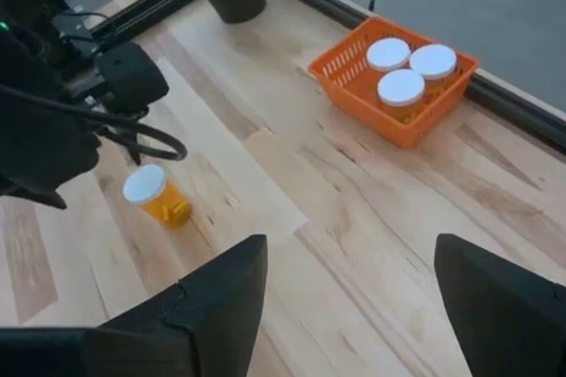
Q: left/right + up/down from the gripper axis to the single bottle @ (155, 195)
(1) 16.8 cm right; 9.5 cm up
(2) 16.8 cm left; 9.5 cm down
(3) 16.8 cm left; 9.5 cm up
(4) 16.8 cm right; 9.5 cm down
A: (2) 16.8 cm left; 9.5 cm down
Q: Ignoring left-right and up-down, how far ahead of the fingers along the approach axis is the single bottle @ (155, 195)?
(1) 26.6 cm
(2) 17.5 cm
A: (1) 26.6 cm
